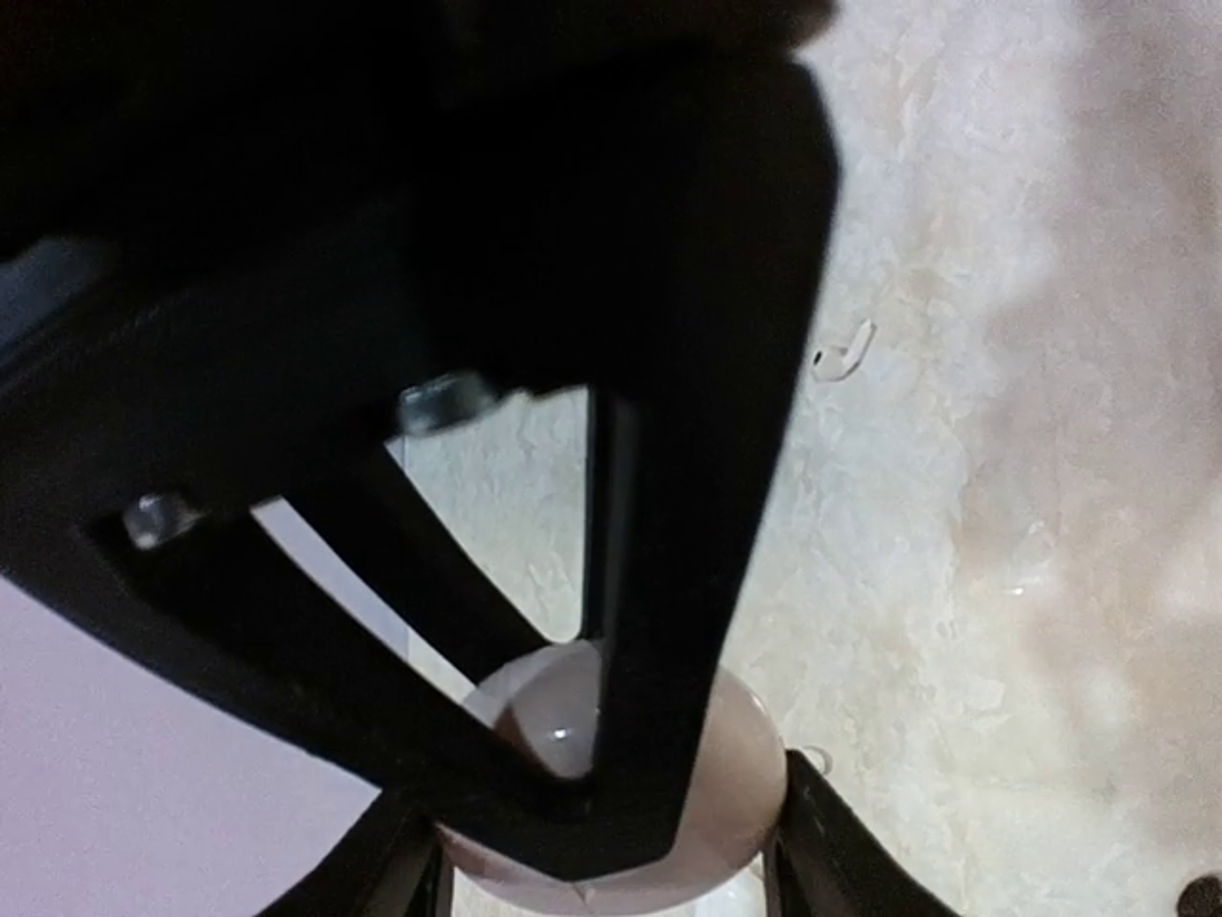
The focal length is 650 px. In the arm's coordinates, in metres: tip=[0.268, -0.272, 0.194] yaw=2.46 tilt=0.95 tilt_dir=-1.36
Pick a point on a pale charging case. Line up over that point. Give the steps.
Pale charging case: pixel (736, 763)
Going straight down, the gripper lands at: (608, 786)
Offset right in the image ≈ 0.023 m
Offset up in the image ≈ 0.010 m
Image right, in the arm's axes = (cos(yaw), sin(yaw)) = (cos(2.46), sin(2.46)) = (-0.777, 0.630)
Image up, in the arm's axes = (-sin(yaw), cos(yaw)) = (-0.630, -0.777)
Move = offset right × image right + offset up × image up = 0.023 × (-0.777, 0.630) + 0.010 × (-0.630, -0.777) = (-0.024, 0.007) m
Goal = tip + move = (0.268, -0.272) + (-0.024, 0.007) = (0.244, -0.265) m
Distance to move = √((-0.024)² + 0.007²) = 0.025 m
Lined up already (within 0.02 m)? 0.025 ≥ 0.02, so no
